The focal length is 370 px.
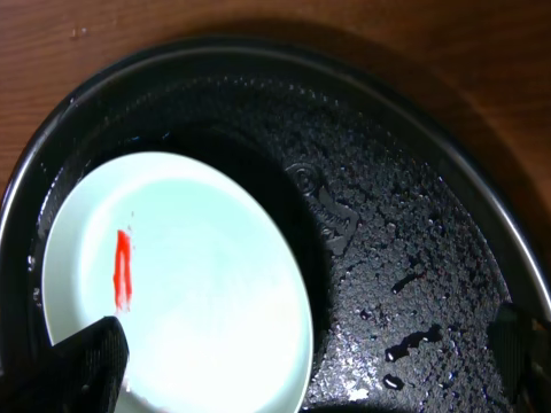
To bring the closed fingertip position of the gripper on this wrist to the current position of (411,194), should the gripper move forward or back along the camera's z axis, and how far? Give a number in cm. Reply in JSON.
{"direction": "forward", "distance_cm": 7.8}

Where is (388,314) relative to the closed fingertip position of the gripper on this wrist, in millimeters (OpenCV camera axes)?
(51, 20, 88)

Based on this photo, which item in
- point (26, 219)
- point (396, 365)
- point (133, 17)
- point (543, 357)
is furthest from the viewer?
point (26, 219)

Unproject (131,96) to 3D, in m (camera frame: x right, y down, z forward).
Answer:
(-0.085, -0.065, 0.226)

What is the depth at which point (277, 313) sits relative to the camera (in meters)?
0.205

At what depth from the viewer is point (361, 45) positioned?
17.9 centimetres

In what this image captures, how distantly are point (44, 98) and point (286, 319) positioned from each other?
0.227 m

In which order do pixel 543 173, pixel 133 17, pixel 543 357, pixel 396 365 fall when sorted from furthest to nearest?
1. pixel 133 17
2. pixel 396 365
3. pixel 543 173
4. pixel 543 357

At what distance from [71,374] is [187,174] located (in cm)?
14.7

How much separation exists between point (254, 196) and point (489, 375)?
14.5 cm

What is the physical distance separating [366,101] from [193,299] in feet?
0.493

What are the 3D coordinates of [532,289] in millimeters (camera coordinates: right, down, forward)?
(104, 34, 144)

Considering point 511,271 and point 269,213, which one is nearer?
point 511,271

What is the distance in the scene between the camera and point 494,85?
157mm

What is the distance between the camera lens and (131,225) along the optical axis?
23.9 cm

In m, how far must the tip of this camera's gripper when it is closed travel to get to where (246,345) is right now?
0.130

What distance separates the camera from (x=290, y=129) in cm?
19.4

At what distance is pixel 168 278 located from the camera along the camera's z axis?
0.233m

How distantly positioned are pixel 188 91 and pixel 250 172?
0.196 ft

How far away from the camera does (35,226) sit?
27.0 cm

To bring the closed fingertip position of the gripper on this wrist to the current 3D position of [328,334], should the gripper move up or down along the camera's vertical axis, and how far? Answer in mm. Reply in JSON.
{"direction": "down", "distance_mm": 33}

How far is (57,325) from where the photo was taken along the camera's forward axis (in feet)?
0.822

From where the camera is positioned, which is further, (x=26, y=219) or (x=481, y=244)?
(x=26, y=219)

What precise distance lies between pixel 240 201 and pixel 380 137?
8.1 cm

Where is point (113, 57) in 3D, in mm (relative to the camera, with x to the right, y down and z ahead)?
(-103, -95, 242)

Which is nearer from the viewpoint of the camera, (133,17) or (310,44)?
(310,44)

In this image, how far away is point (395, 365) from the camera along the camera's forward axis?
18.3 cm
